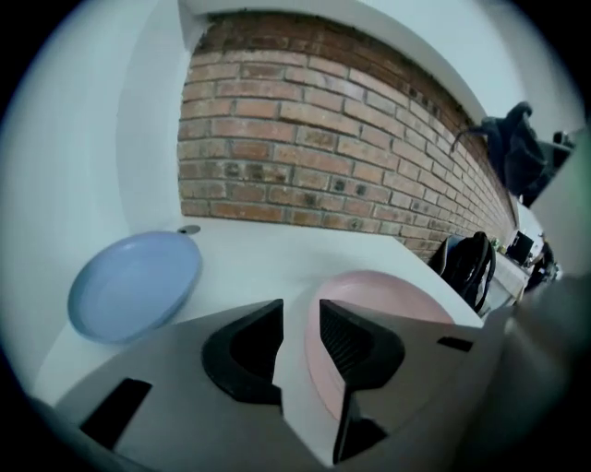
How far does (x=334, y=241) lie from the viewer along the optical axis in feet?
1.353

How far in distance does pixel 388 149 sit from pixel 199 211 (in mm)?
651

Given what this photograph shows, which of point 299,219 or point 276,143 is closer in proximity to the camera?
point 276,143

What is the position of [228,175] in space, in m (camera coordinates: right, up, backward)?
(-0.201, 0.173, -0.359)

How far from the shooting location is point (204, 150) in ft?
1.037

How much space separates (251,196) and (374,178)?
40.1cm

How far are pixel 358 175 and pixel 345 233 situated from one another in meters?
0.199

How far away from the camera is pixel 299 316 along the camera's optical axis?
19.2 cm

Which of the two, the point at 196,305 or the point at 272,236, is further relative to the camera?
the point at 272,236

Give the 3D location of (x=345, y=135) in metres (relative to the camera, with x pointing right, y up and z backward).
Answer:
(0.138, 0.295, -0.345)

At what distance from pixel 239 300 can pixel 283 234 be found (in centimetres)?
23.0

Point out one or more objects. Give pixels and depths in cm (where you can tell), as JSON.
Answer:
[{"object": "black backpack", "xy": [471, 262]}, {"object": "brick wall", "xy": [323, 156], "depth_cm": 36.9}]

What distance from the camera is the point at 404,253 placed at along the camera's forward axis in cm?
41.3

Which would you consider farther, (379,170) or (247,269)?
(379,170)

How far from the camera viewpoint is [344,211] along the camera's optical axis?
0.456m

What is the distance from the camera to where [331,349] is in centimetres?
8.0

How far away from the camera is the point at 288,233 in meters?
0.405

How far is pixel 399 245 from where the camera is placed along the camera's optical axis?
465 mm
